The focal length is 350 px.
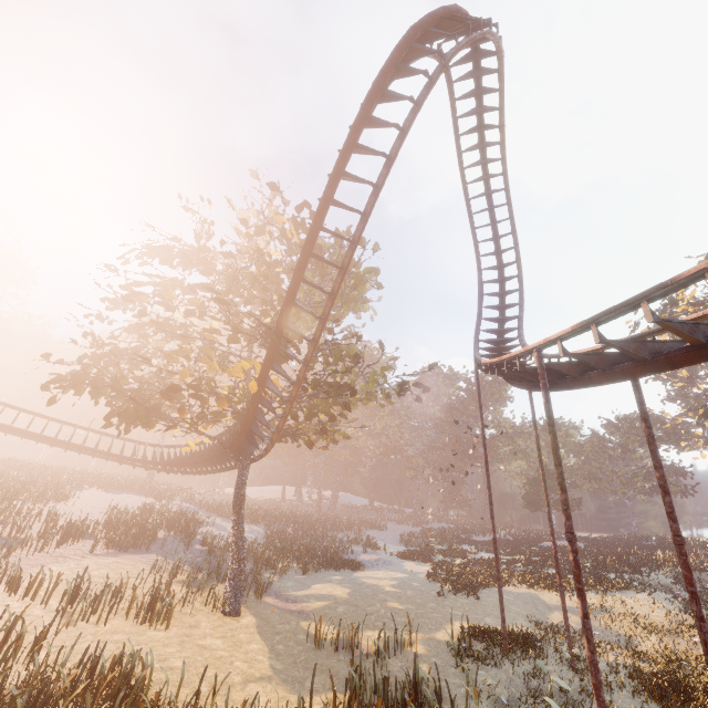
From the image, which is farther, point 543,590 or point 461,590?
point 543,590

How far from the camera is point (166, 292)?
1338cm

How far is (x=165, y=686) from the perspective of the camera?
964 centimetres

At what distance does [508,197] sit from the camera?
1919 cm

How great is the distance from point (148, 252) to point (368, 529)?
48.7m

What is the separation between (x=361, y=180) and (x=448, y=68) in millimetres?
8438

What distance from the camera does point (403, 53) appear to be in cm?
1088

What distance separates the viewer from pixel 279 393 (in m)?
13.8

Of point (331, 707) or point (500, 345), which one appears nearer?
point (331, 707)

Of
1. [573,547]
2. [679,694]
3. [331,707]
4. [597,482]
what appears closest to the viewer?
[573,547]

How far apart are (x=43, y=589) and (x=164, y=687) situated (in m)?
7.56

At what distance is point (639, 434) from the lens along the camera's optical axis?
185 ft

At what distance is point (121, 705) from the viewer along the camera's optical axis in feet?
27.2

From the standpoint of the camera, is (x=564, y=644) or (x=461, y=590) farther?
(x=461, y=590)

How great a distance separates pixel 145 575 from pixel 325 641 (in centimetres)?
929

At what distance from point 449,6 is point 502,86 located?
465cm

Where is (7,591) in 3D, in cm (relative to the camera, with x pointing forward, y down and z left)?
(1249, 837, 1224)

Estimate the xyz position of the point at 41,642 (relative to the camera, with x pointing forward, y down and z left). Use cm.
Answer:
(948, 771, 837)

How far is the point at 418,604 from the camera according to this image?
1848 cm

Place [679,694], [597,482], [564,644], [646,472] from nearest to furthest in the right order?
[679,694], [564,644], [646,472], [597,482]

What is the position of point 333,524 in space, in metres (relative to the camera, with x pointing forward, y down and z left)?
(49.62, 23.96, 2.87)

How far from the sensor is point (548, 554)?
32.6m

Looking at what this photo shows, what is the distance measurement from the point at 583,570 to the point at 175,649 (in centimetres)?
2891
